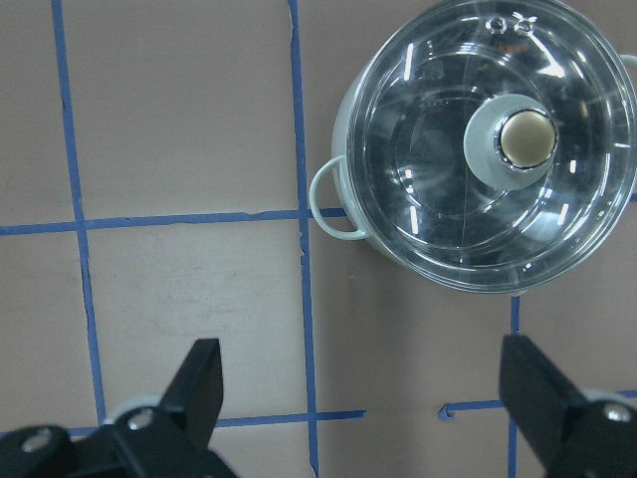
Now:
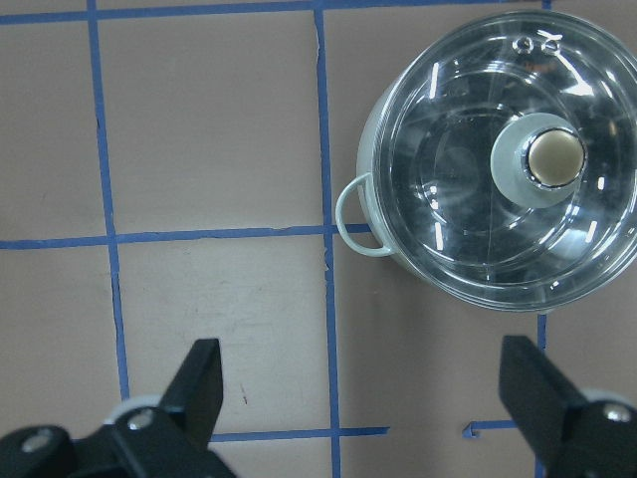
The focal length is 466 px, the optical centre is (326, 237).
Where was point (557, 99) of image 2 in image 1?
[530, 81]
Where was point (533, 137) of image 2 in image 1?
[506, 118]
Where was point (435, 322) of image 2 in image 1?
[411, 305]
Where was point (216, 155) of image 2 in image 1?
[188, 138]
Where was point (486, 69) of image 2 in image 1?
[459, 51]
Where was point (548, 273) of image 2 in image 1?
[521, 255]
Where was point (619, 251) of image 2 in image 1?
[590, 233]
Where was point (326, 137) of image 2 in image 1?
[301, 120]
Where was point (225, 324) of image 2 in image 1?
[200, 310]
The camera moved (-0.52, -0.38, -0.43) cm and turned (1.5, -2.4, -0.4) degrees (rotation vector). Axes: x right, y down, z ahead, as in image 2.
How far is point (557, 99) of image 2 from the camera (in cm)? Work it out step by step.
Same point in image 1: (530, 81)
Lens distortion: small
With the camera's turn undone = (530, 81) rotated by (-1.5, 2.4, 0.4) degrees = (553, 93)
Shift in y = 93 - 99 = -6 px, too small to triangulate
Depth by eye: about 40.7 cm
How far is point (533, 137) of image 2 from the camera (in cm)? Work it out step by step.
Same point in image 1: (506, 118)
Lens distortion: small
With the camera's turn undone = (506, 118) rotated by (-1.5, 2.4, 0.4) degrees = (528, 130)
Shift in y = 130 - 137 = -7 px, too small to triangulate
Depth by eye: about 32.1 cm
